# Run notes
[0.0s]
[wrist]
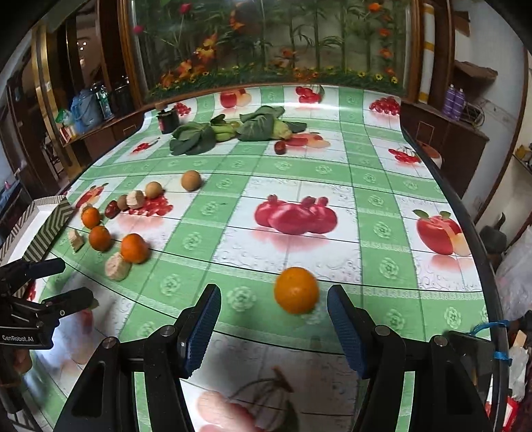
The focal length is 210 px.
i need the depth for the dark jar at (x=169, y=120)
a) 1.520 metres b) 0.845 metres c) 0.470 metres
c) 0.470 metres
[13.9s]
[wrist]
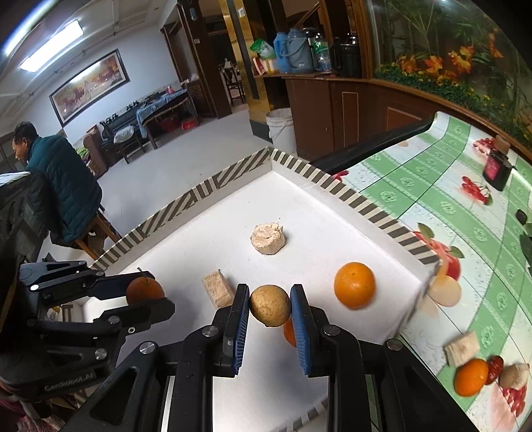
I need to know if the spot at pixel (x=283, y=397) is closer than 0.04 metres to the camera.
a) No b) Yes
a) No
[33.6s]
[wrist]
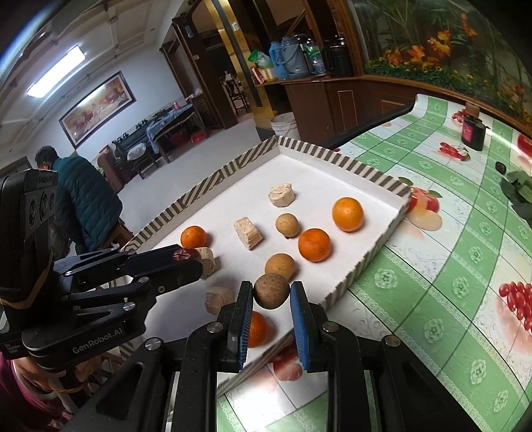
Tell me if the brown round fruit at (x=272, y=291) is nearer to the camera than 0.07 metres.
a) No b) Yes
a) No
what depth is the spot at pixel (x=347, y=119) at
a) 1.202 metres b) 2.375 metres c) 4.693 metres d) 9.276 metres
a) 1.202 metres
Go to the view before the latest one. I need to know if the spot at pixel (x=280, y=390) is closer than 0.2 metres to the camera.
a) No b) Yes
b) Yes
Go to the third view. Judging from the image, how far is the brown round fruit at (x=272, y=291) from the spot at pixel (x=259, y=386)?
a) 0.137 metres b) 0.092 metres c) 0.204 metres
b) 0.092 metres
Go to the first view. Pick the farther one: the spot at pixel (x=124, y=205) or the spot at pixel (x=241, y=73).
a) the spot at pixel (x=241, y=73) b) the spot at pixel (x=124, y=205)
a) the spot at pixel (x=241, y=73)
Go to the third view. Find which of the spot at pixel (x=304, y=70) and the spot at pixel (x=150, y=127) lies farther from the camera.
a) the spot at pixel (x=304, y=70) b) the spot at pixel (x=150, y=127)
b) the spot at pixel (x=150, y=127)
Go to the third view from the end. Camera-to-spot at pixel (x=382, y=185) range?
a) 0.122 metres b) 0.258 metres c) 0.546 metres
b) 0.258 metres
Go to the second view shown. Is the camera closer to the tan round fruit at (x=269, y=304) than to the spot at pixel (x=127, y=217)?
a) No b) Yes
b) Yes
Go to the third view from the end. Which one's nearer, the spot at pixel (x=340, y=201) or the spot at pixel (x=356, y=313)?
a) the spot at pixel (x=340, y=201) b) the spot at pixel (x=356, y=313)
b) the spot at pixel (x=356, y=313)
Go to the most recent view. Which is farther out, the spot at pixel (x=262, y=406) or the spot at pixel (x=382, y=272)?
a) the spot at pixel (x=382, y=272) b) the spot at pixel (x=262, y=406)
a) the spot at pixel (x=382, y=272)
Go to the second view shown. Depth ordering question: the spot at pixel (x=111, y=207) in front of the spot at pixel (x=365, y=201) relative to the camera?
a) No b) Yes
a) No
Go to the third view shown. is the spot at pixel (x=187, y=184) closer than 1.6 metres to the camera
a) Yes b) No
b) No
